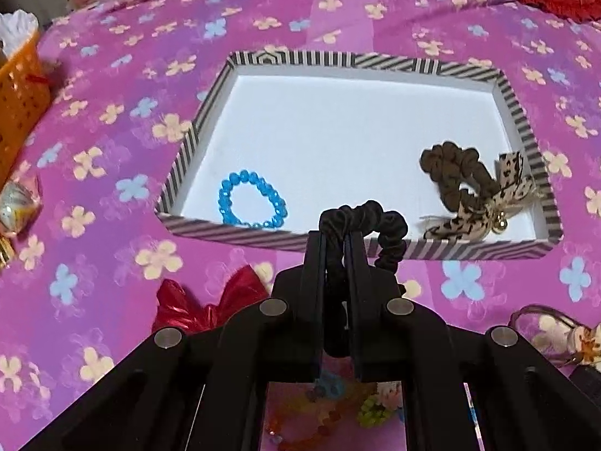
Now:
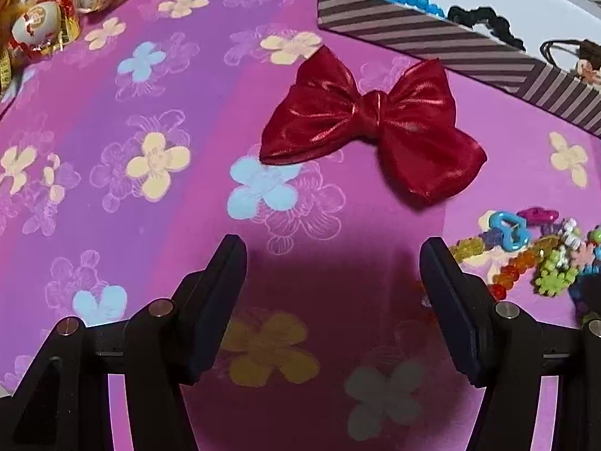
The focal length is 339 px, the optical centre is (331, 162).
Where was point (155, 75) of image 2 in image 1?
[75, 298]
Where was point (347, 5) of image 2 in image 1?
[180, 224]
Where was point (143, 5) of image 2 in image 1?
[50, 221]
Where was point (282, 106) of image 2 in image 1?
[154, 325]
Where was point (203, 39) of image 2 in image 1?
[97, 260]
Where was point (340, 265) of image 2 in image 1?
hidden
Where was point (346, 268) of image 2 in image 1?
hidden
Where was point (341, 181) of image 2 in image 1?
hidden
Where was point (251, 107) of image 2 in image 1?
[139, 321]
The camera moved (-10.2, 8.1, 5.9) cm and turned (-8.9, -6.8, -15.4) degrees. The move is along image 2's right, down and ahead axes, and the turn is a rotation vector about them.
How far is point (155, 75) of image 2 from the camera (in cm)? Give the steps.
In image 1: (75, 298)
Lens distortion: too large to triangulate
Estimated depth ~ 19.8 cm
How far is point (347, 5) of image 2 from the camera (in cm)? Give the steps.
In image 1: (180, 224)
Lens distortion: too large to triangulate
Estimated depth ~ 19.9 cm
